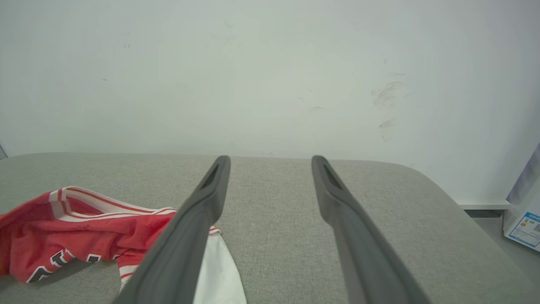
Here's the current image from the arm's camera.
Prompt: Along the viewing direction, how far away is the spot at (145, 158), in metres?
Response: I'd estimate 0.493 metres.

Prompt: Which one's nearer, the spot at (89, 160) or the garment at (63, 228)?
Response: The garment at (63, 228) is in front.

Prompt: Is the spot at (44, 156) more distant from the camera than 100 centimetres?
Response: Nope.

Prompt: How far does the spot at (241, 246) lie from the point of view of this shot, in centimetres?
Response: 26.4 centimetres or so.

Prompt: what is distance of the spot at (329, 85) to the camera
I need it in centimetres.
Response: The depth is 58.7 centimetres.

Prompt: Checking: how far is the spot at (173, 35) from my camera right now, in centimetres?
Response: 55.6 centimetres or so.

